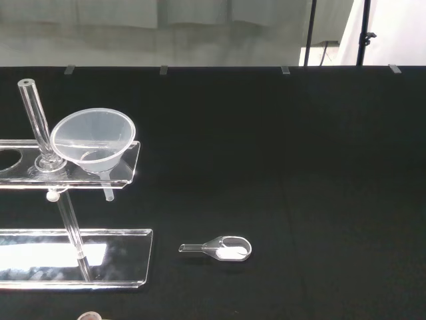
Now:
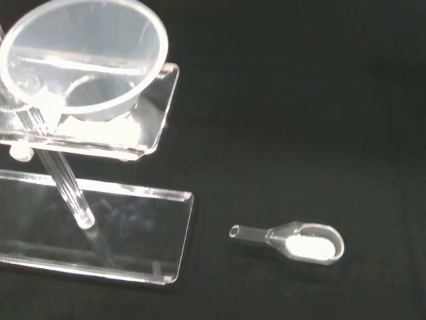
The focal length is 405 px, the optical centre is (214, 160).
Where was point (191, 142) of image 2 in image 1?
[148, 198]
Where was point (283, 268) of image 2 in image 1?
[215, 267]
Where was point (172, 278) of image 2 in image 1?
[143, 281]
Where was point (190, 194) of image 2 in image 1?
[150, 230]
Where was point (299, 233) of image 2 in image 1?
[222, 242]
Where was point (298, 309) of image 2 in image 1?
[225, 289]
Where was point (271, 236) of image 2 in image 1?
[205, 247]
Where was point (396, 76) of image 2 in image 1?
[282, 146]
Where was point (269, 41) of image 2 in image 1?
[197, 129]
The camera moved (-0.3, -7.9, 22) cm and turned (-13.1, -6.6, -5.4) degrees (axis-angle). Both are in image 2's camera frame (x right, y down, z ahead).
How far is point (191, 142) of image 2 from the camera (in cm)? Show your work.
Same point in image 1: (148, 198)
Lens distortion: small
With the camera's turn undone = (148, 198) rotated by (13.1, 6.6, 5.4) degrees = (196, 101)
Disparity in y = 101 − 142 = -41 px
Pixels from centre = 101 − 160 = -59 px
Depth = (focal length × move down − pixels from centre × move ahead) / disparity = (405 × (-7.9) − (-59) × 22) / (-41) = (-3199.5 − (-1298)) / (-41) = -1901.5 / (-41) = 46.4 cm
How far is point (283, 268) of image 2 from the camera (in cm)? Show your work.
Same point in image 1: (215, 267)
Lens distortion: small
With the camera's turn undone = (215, 267) rotated by (13.1, 6.6, 5.4) degrees = (256, 174)
Disparity in y = 174 − 268 = -94 px
Pixels from centre = 174 − 160 = 14 px
Depth = (focal length × move down − pixels from centre × move ahead) / disparity = (405 × (-7.9) − 14 × 22) / (-94) = (-3199.5 − 308) / (-94) = -3507.5 / (-94) = 37.3 cm
